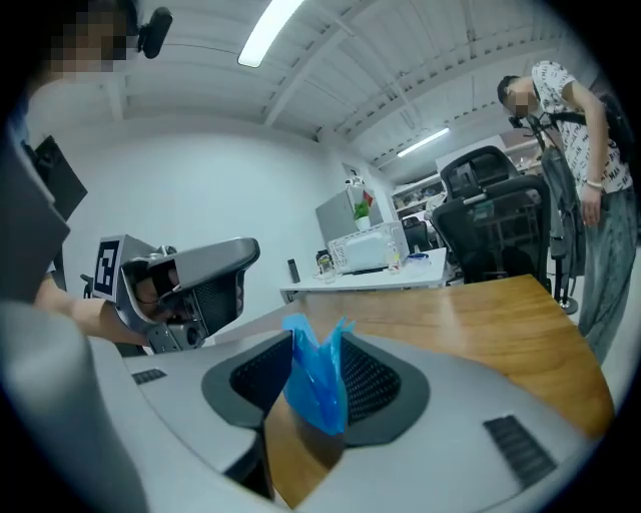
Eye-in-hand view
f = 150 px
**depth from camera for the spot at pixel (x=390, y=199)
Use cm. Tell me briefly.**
The depth is 332.7 cm.

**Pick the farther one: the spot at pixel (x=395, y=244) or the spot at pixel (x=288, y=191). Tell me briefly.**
I think the spot at pixel (x=288, y=191).

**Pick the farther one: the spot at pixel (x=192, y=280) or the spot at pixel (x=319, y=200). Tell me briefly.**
The spot at pixel (x=319, y=200), it's more distant.

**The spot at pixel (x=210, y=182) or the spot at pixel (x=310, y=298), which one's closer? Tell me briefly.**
The spot at pixel (x=310, y=298) is nearer the lens.

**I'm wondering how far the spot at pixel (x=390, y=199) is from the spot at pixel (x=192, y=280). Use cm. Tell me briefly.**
About 393.9 cm, straight-line.

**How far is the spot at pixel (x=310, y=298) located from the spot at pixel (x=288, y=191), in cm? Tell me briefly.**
121.1 cm

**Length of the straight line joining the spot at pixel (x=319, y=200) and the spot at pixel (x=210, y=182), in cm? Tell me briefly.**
Around 121.0 cm, point to point.

